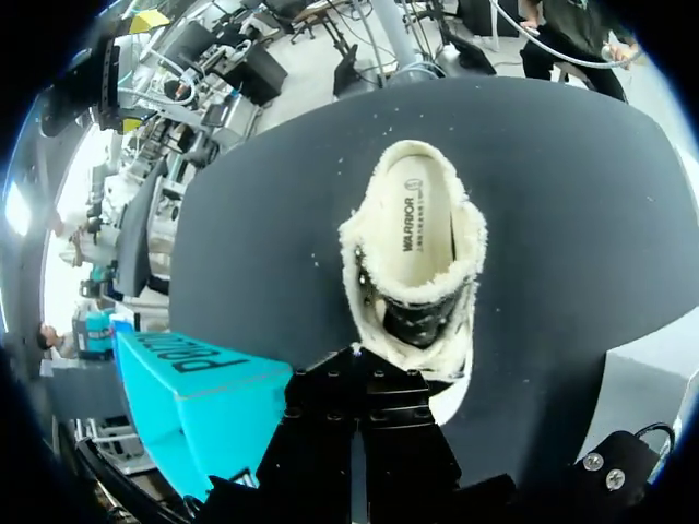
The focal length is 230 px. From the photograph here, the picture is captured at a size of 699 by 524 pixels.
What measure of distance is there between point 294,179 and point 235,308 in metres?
0.209

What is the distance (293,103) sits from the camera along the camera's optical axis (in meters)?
1.479

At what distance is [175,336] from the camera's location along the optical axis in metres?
0.342

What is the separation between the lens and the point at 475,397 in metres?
0.177

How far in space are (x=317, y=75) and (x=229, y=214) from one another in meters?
1.924

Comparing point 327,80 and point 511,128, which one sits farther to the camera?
point 327,80

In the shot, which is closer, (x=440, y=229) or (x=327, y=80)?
(x=440, y=229)

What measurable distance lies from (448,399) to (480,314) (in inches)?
3.34

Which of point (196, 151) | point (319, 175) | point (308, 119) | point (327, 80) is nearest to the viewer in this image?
point (319, 175)

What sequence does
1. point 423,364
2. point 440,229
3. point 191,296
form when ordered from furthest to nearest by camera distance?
point 191,296
point 440,229
point 423,364

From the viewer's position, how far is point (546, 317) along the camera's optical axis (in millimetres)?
161

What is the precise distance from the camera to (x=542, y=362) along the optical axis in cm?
15.5

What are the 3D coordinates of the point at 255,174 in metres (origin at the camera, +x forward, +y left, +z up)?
(0.341, 0.171, 0.160)

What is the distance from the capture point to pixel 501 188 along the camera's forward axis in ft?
0.632

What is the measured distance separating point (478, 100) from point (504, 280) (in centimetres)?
23.0

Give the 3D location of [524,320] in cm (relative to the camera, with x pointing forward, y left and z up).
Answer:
(17.0, -15.7, -4.9)

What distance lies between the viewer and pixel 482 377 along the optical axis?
0.586 feet

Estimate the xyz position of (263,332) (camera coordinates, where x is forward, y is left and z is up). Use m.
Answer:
(0.284, 0.124, -0.085)

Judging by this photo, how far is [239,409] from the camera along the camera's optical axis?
16.9cm

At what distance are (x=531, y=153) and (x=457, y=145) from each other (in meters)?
0.091

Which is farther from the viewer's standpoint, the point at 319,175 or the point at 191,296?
the point at 191,296

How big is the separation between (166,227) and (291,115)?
1.763m

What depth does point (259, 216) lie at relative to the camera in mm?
317
